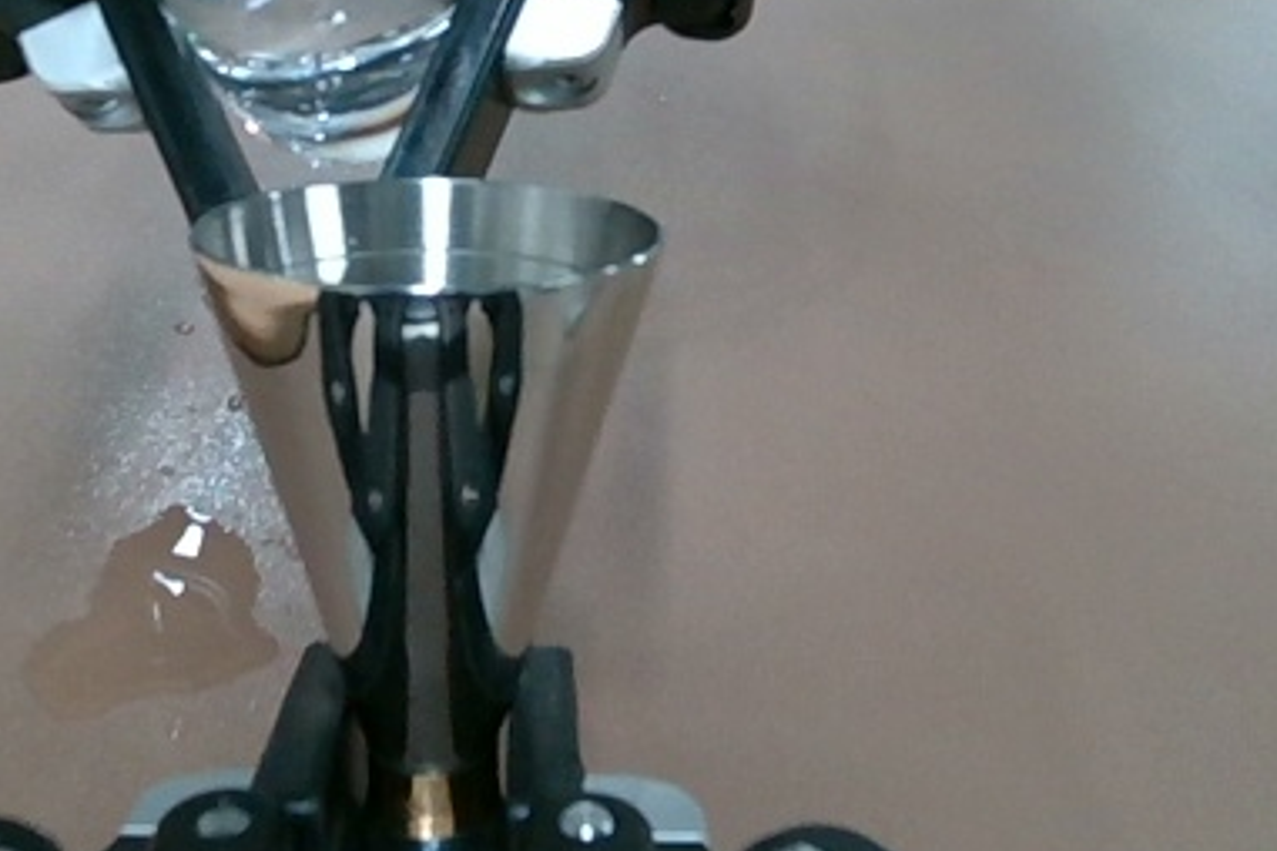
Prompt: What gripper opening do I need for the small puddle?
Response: 1.7 in

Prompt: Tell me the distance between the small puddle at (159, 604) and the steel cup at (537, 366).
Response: 6.1 in

